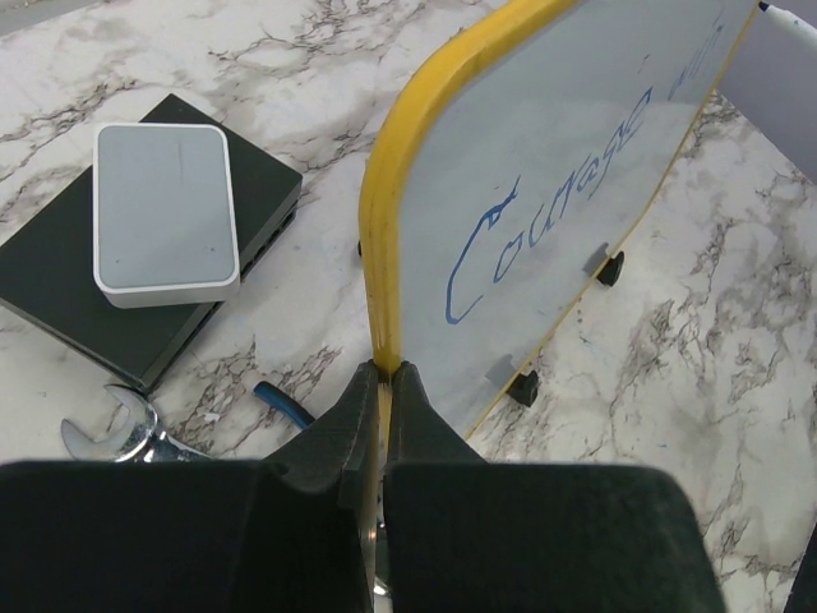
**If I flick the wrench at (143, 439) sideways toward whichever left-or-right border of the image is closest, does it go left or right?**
left

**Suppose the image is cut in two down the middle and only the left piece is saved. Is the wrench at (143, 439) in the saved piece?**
yes

